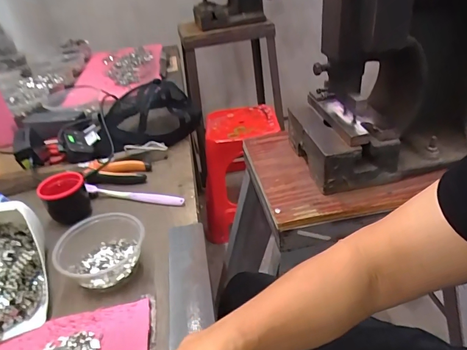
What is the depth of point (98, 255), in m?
0.44
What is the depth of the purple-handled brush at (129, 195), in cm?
58.7
